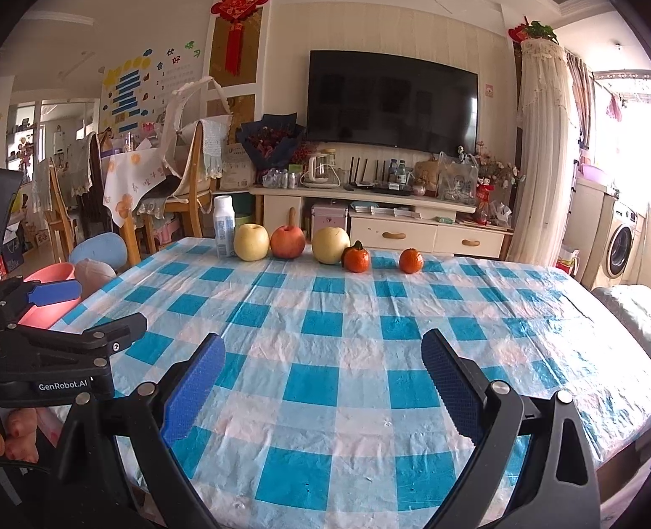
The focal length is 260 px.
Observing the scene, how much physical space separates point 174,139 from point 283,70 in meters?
0.902

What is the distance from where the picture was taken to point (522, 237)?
1.377m

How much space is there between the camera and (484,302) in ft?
1.346

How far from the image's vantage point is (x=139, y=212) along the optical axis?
52.03 inches

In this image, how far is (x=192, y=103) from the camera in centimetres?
154.1

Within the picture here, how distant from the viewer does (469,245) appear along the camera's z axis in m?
1.515

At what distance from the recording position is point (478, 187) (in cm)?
140.3

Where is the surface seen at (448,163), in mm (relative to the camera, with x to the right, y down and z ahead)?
(791, -645, 1423)

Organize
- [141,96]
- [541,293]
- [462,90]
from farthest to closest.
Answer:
[141,96], [462,90], [541,293]

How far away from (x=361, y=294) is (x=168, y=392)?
384 millimetres

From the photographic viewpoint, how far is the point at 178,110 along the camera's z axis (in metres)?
1.104

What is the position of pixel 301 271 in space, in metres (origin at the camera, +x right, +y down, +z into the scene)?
(-0.046, 0.014, 0.502)

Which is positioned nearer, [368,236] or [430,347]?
[430,347]

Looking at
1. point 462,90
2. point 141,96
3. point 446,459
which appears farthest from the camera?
point 141,96

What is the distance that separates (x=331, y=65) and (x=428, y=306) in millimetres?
1717

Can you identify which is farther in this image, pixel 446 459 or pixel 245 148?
pixel 245 148

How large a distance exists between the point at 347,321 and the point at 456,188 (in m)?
1.455

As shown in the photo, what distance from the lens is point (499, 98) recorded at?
1327mm

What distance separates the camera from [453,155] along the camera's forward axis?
1541mm

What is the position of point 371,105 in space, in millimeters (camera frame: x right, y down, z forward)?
(314, -1062, 1467)

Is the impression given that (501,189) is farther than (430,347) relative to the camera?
Yes

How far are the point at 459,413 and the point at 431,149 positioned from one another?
1.839 m

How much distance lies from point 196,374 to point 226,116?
196.3 cm
